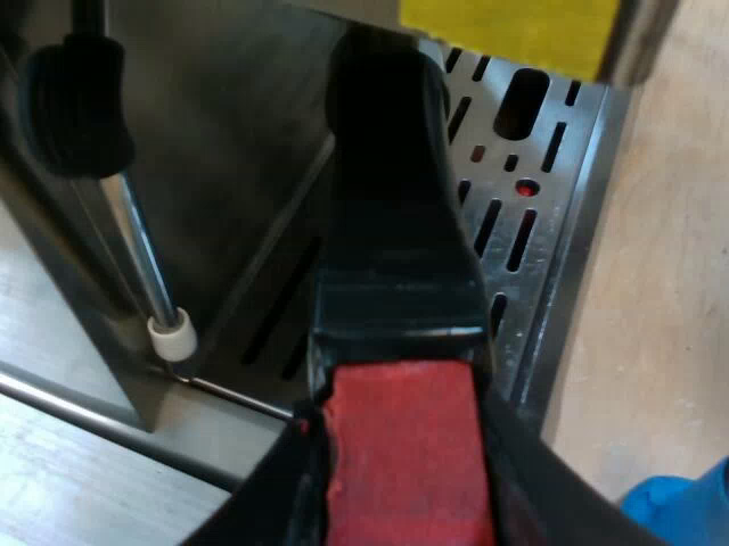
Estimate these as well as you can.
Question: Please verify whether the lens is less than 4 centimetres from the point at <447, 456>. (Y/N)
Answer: N

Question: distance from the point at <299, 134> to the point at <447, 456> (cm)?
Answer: 22 centimetres

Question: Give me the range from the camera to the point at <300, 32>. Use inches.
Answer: 10 inches

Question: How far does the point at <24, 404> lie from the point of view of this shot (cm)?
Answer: 24 centimetres

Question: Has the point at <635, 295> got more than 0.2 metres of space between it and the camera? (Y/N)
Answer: Y

